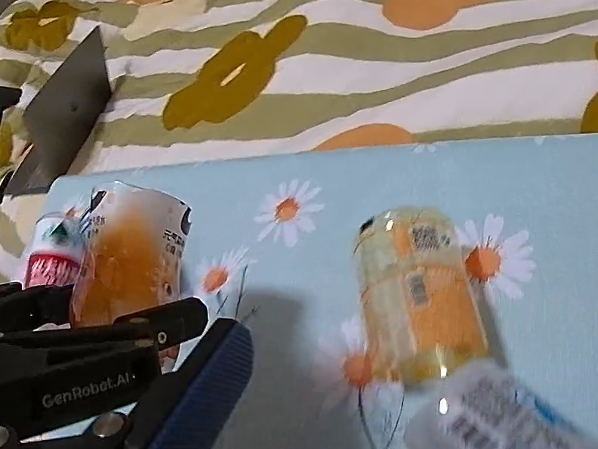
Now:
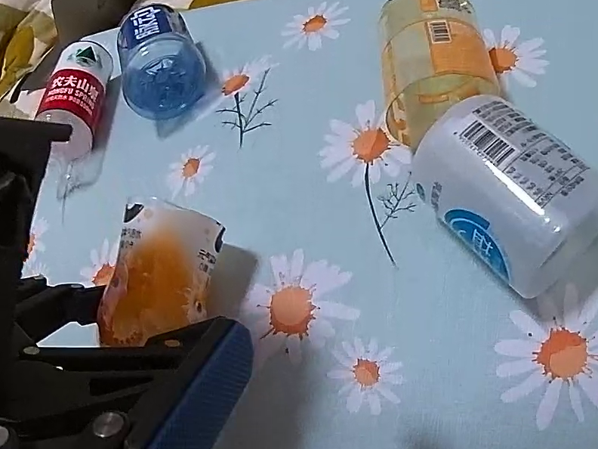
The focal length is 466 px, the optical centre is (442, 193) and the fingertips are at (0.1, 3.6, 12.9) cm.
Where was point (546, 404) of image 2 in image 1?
out of view
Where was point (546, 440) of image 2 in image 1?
out of view
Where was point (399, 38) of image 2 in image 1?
[376, 291]
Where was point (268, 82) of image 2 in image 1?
[248, 282]
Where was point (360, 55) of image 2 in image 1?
[338, 260]
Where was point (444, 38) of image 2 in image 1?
[423, 300]
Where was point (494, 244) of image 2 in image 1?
out of view
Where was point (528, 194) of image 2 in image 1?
out of view
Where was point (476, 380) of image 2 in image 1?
out of view
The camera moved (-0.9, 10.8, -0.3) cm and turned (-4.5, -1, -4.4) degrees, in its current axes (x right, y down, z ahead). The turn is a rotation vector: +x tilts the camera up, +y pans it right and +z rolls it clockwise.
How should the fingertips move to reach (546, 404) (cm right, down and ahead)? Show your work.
In image 1: out of view, so can't triangulate
Estimated depth ≈ 18.7 cm
Right of the camera ≈ 4.6 cm
Down from the camera ≈ 9.3 cm
From the fingertips = (right, down, depth) − fingertips = (4.6, 9.3, 18.7) − (0.1, 3.6, 12.9) = (4.5, 5.7, 5.8) cm
Between the fingers? no
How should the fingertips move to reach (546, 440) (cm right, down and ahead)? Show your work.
In image 1: out of view, so can't triangulate
Estimated depth ≈ 17.9 cm
Right of the camera ≈ 4.5 cm
Down from the camera ≈ 10.7 cm
From the fingertips = (right, down, depth) − fingertips = (4.5, 10.7, 17.9) − (0.1, 3.6, 12.9) = (4.4, 7.1, 5.0) cm
Between the fingers? no
